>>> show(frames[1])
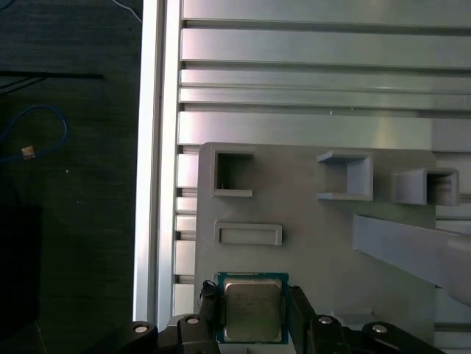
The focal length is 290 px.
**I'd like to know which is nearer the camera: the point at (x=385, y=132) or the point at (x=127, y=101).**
Of the point at (x=385, y=132) and the point at (x=127, y=101), the shallower in depth is the point at (x=385, y=132).

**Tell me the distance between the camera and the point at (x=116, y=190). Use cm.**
As far as I can tell, the point at (x=116, y=190) is 109.5 cm from the camera.

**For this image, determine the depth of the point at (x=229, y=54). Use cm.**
The camera is separated from the point at (x=229, y=54) by 27.2 cm.

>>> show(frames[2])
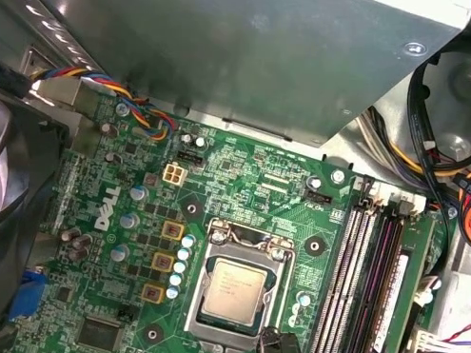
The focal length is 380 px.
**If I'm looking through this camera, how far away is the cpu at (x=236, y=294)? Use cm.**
Relative to the camera, the cpu at (x=236, y=294) sits at a depth of 21.1 cm.

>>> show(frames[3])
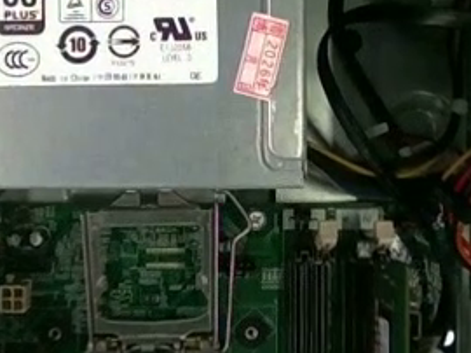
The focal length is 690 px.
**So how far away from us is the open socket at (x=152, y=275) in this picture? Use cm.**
From the viewpoint of this photo, the open socket at (x=152, y=275) is 26.4 cm away.

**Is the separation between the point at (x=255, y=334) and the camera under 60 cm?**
Yes

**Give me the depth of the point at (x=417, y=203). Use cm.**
Seen from the camera, the point at (x=417, y=203) lies at a depth of 26.6 cm.

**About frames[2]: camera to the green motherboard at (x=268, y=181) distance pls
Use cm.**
The z-distance from the camera to the green motherboard at (x=268, y=181) is 22.5 cm.

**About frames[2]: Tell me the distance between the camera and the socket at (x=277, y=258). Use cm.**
Relative to the camera, the socket at (x=277, y=258) sits at a depth of 21.7 cm.

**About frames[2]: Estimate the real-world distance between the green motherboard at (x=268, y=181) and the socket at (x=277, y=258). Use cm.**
From the green motherboard at (x=268, y=181) to the socket at (x=277, y=258) it is 4.5 cm.

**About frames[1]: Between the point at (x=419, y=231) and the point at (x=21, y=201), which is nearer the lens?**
For the point at (x=21, y=201) versus the point at (x=419, y=231), closer to the camera is the point at (x=419, y=231).

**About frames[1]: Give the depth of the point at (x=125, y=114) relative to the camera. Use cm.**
The depth of the point at (x=125, y=114) is 110.7 cm.

